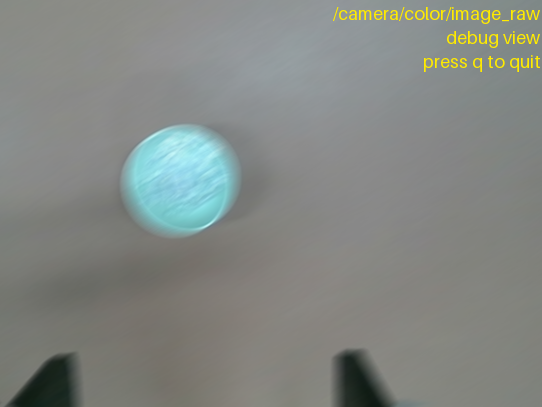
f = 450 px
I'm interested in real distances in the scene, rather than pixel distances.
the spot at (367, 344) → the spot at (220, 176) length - 33.5 centimeters
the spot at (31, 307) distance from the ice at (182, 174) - 30.3 centimeters
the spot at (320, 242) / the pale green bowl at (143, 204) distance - 25.0 centimeters
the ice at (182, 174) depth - 57.6 centimeters
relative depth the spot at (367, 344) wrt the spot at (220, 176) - 9.6 centimeters
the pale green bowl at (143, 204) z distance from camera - 56.7 centimeters
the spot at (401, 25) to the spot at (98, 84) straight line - 40.2 centimeters
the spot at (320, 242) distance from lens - 63.5 centimeters
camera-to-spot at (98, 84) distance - 56.8 centimeters
